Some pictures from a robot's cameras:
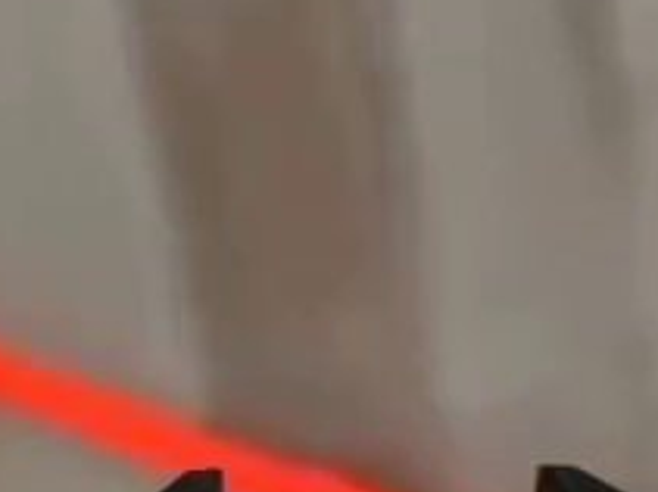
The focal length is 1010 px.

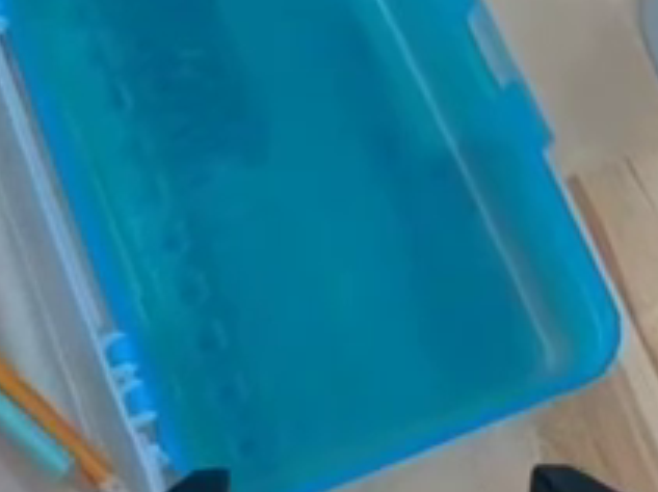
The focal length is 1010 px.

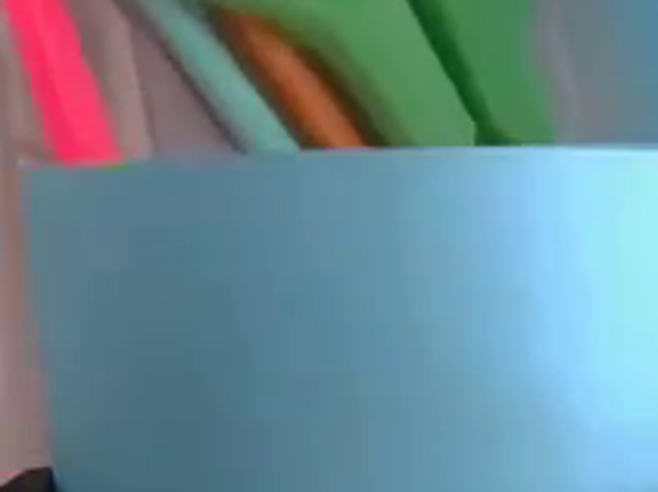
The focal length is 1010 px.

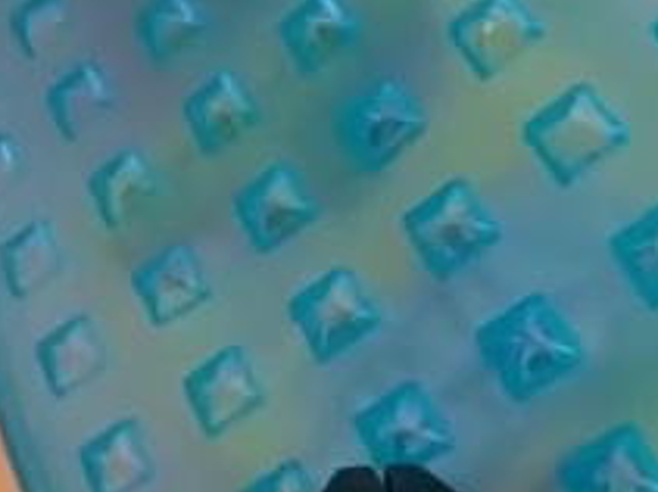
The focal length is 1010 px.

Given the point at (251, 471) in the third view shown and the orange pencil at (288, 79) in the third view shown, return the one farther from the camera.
orange pencil at (288, 79) in the third view shown

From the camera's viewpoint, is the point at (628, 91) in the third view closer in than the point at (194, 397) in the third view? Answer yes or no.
No.

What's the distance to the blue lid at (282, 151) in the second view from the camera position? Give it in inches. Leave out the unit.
12.9

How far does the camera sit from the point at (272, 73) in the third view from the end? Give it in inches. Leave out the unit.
13.3

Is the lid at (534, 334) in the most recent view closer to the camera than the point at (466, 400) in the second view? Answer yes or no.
Yes.

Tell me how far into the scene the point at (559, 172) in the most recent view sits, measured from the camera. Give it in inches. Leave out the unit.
5.4

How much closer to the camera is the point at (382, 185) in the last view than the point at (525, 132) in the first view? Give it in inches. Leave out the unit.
1.4

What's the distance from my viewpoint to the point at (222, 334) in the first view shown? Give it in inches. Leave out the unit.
7.4

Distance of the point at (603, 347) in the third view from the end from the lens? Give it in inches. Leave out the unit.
11.2

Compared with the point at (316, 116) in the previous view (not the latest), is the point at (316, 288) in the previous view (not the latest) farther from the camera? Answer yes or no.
No.

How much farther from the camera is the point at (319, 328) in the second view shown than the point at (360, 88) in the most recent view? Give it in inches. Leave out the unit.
6.0

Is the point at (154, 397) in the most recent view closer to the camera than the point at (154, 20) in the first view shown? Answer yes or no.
Yes.

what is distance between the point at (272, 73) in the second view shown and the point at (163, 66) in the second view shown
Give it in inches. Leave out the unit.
1.4

